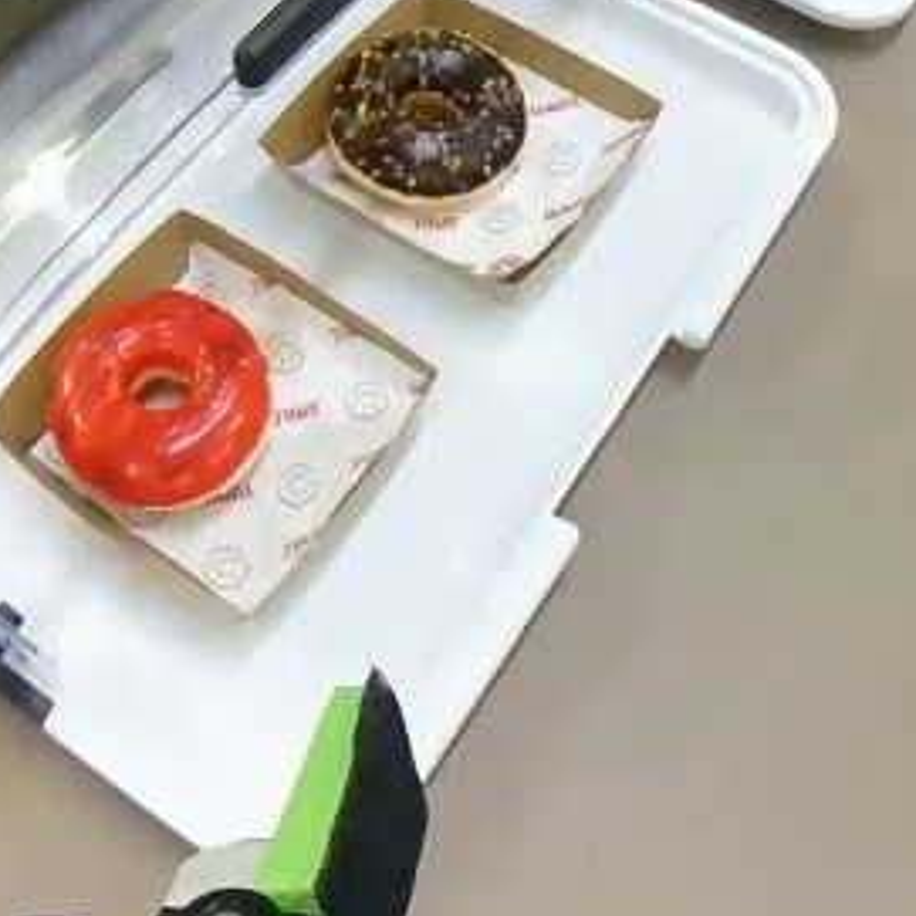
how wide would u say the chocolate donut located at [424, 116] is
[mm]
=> About 91mm across.
